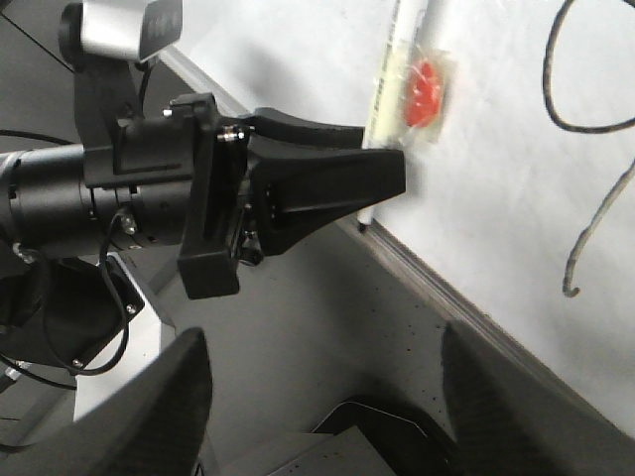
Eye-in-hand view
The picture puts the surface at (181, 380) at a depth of 9.5 cm.
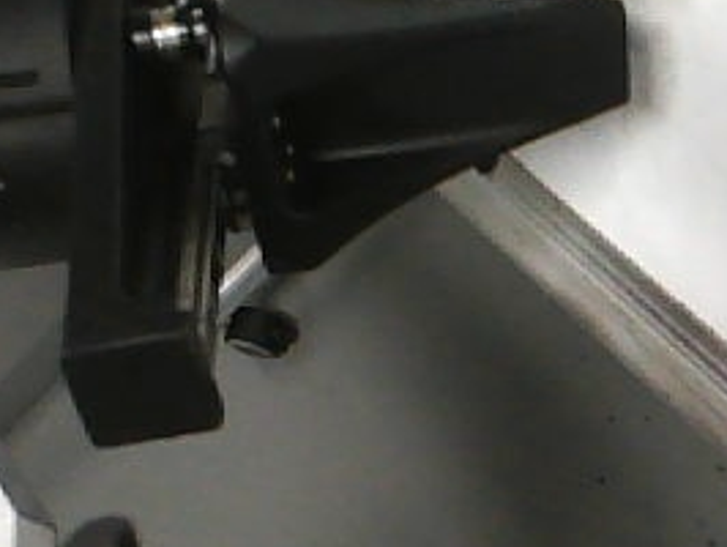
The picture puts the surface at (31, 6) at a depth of 22.8 cm.
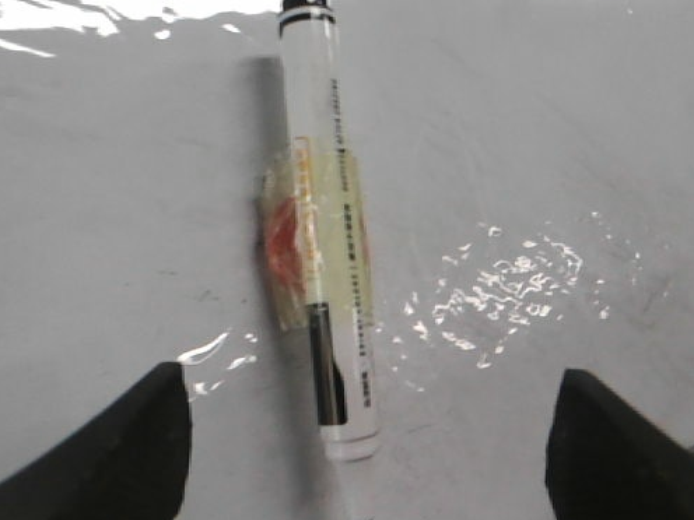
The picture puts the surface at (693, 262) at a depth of 26.2 cm.
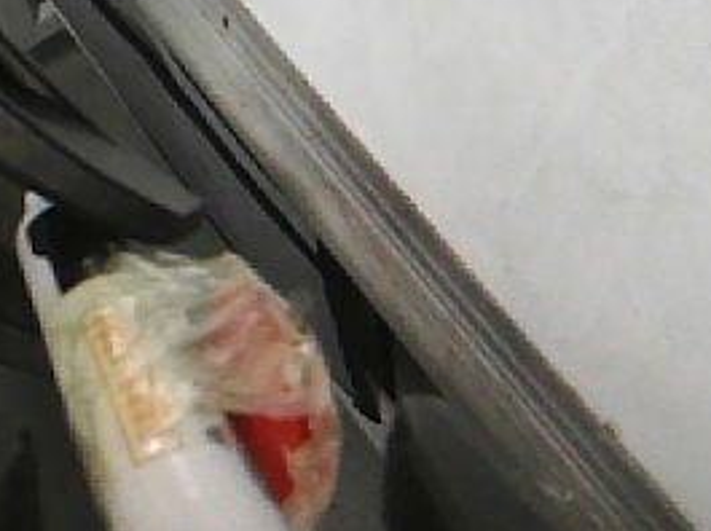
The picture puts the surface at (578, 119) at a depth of 23.2 cm.
